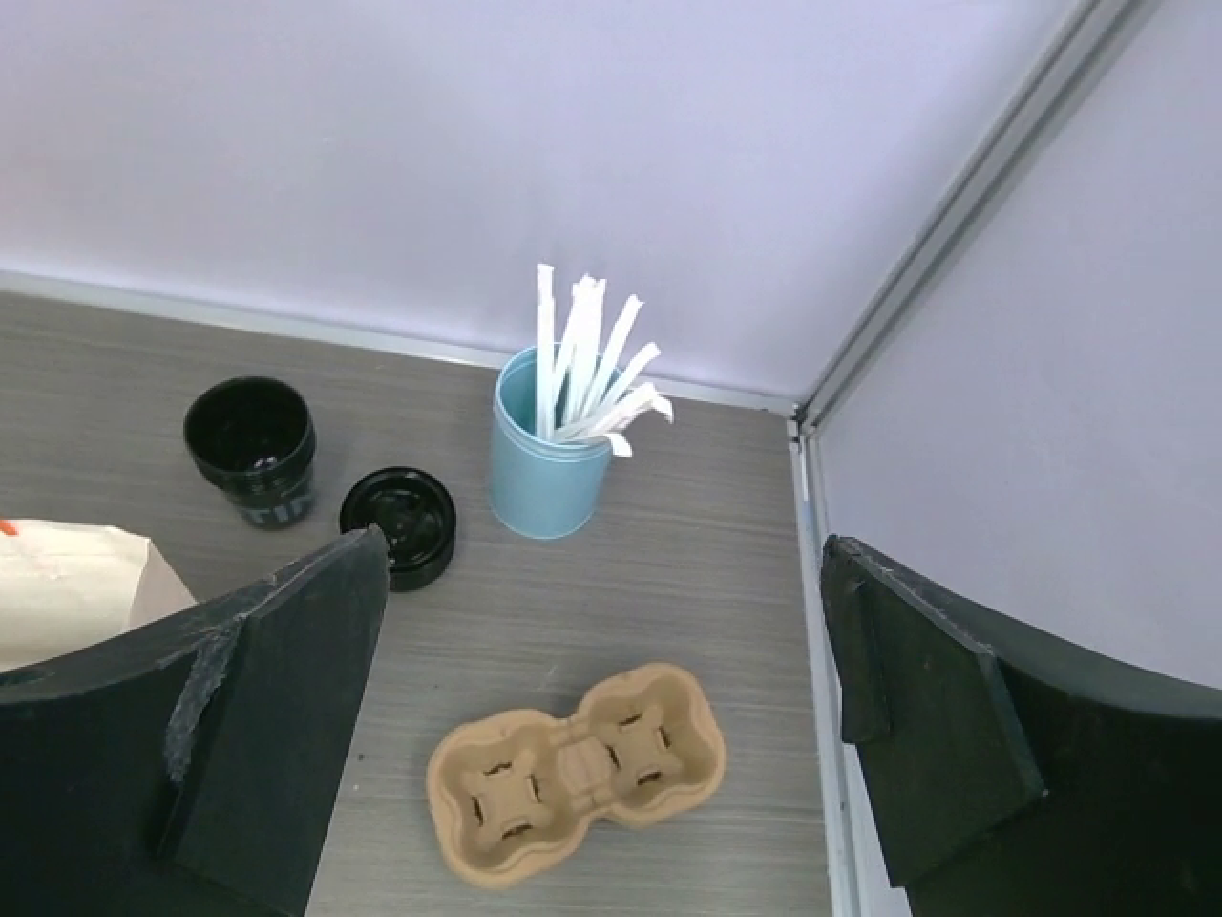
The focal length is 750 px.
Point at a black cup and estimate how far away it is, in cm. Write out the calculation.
Pixel: (249, 430)
Endpoints: (225, 383), (294, 522)
Size in the image = sqrt((294 - 225)^2 + (522 - 383)^2) = 155 px
Real size ≈ 12.9 cm
Depth = focal length * real size / size in the image = 750 * 12.9 / 155 = 62.4 cm
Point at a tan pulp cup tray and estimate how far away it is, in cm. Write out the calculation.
Pixel: (520, 778)
Endpoints: (435, 827), (709, 710)
Size in the image = sqrt((709 - 435)^2 + (827 - 710)^2) = 298 px
Real size ≈ 21.2 cm
Depth = focal length * real size / size in the image = 750 * 21.2 / 298 = 53.4 cm
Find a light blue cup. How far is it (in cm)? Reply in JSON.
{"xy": [545, 486], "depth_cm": 61.3}
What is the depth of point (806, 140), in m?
0.59
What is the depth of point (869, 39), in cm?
52.3
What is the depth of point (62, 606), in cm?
36.3
